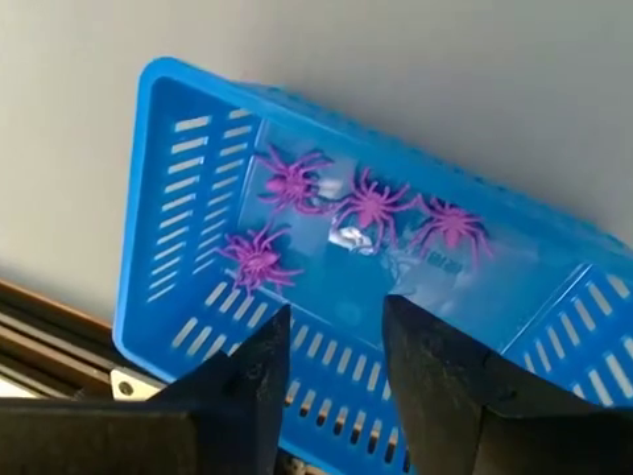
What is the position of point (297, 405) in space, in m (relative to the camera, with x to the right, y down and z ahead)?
(-0.008, 0.067, 0.169)

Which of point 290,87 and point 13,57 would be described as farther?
point 13,57

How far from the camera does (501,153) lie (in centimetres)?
14.5

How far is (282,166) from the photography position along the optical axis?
16.6 centimetres

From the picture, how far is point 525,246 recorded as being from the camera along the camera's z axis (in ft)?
0.506

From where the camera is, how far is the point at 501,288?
0.164m

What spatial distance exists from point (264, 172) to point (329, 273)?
5.1 cm

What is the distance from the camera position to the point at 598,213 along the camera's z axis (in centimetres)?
14.5

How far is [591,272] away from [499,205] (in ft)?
0.252

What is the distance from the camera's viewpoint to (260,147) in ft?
0.547

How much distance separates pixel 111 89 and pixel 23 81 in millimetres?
50

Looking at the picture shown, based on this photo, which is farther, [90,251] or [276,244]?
[90,251]

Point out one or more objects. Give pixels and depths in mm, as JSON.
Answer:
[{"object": "blue basket", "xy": [351, 293], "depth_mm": 185}]

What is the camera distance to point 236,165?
164 mm

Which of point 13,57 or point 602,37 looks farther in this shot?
point 13,57

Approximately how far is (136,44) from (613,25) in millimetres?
158

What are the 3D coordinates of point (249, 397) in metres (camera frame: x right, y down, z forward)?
(-0.009, 0.022, 0.058)

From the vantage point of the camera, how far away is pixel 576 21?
0.405ft
